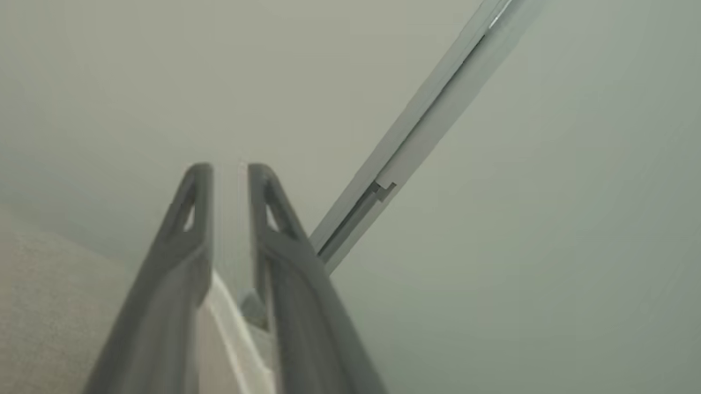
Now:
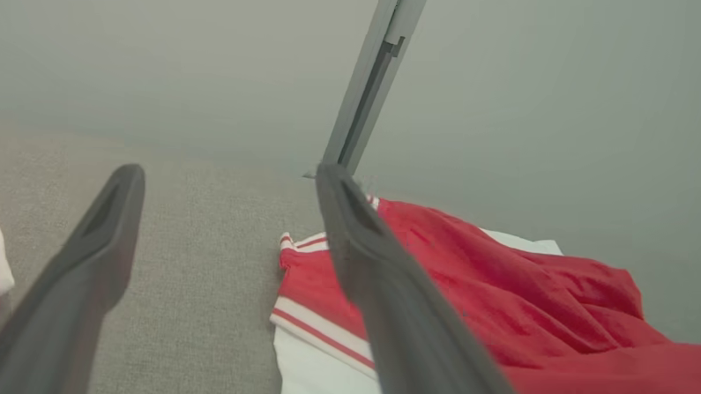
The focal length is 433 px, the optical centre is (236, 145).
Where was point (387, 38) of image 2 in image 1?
[378, 180]
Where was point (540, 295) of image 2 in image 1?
out of view
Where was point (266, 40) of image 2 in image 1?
[254, 145]
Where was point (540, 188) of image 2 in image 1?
[487, 373]
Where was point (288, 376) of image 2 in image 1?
out of view
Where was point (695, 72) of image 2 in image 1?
[660, 297]
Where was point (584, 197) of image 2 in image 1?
[527, 393]
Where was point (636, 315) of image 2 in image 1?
out of view
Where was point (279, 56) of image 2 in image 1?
[262, 166]
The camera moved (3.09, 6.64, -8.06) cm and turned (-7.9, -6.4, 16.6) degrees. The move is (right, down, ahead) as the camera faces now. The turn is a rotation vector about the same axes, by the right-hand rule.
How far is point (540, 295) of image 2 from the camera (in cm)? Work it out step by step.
Same point in image 1: out of view, so can't triangulate
Depth ≈ 30.5 cm
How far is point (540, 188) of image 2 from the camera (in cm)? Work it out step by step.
Same point in image 1: (487, 373)
Lens distortion: too large to triangulate
Depth ≈ 79.5 cm
